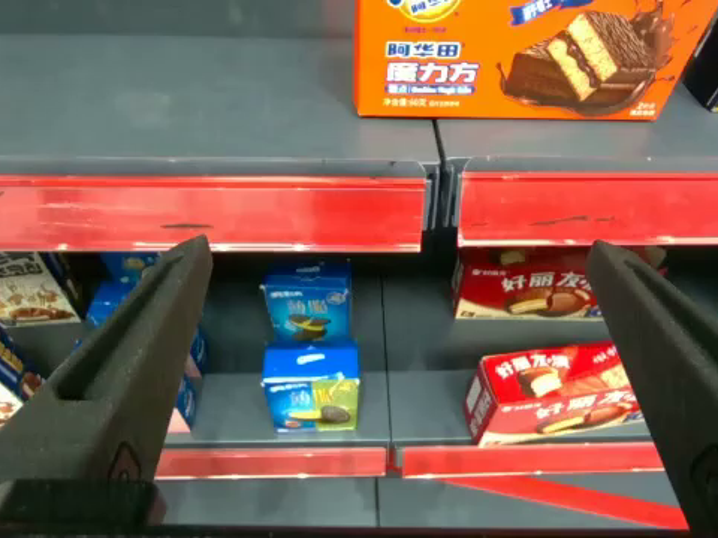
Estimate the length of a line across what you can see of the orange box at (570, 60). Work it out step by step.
True size ~ 17.4 cm
Endpoints: (356, 60), (687, 60)
Size in pixels = 687 - 356 = 331 px
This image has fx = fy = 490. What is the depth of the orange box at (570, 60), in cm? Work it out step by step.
Distance from the camera = focal length * true size / size in pixels = 490 * 17.4 / 331 = 25.8 cm
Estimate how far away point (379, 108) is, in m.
0.277
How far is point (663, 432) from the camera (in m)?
0.092
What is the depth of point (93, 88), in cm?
29.6
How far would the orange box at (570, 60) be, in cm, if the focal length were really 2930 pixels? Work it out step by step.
Distance from the camera = focal length * true size / size in pixels = 2930 * 17.4 / 331 = 154.0 cm
